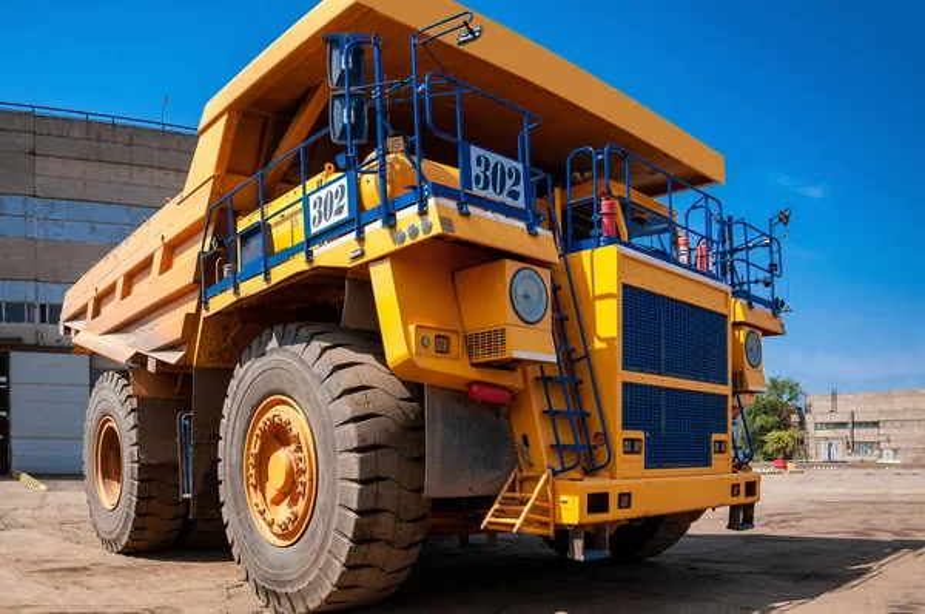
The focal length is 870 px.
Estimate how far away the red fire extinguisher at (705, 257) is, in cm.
731.6
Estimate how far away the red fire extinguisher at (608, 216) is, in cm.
572.3
